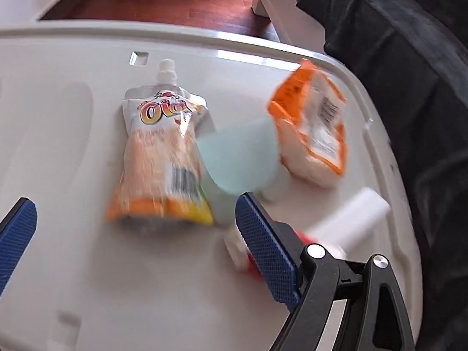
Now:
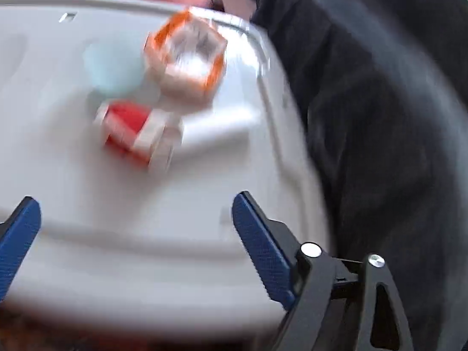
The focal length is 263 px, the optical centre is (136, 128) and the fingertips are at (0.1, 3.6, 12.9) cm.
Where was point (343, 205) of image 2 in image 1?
[434, 274]
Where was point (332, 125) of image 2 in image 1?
[436, 194]
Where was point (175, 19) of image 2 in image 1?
[297, 77]
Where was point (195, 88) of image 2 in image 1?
[329, 173]
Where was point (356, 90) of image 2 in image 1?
[466, 163]
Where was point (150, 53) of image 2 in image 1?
[283, 132]
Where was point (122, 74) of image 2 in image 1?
[253, 165]
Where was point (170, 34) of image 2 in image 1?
[299, 101]
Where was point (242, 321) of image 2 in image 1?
out of view
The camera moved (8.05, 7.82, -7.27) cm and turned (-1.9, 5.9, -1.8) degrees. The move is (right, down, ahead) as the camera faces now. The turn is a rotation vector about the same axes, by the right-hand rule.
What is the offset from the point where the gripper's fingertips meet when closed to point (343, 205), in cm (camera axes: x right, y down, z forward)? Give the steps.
Same point in image 1: (434, 274)
Lens distortion: too large to triangulate
Estimated depth ≈ 19.7 cm
Right of the camera ≈ 21.3 cm
Down from the camera ≈ 7.9 cm
From the fingertips = (right, down, depth) - fingertips = (21.3, 7.9, 19.7) - (0.1, 3.6, 12.9) = (21.2, 4.3, 6.8) cm
Between the fingers? no
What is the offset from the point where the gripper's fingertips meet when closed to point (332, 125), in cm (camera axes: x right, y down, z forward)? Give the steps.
Same point in image 1: (436, 194)
Lens distortion: too large to triangulate
Estimated depth ≈ 22.0 cm
Right of the camera ≈ 20.7 cm
Down from the camera ≈ -0.3 cm
From the fingertips = (right, down, depth) - fingertips = (20.7, -0.3, 22.0) - (0.1, 3.6, 12.9) = (20.6, -3.9, 9.1) cm
Between the fingers? no
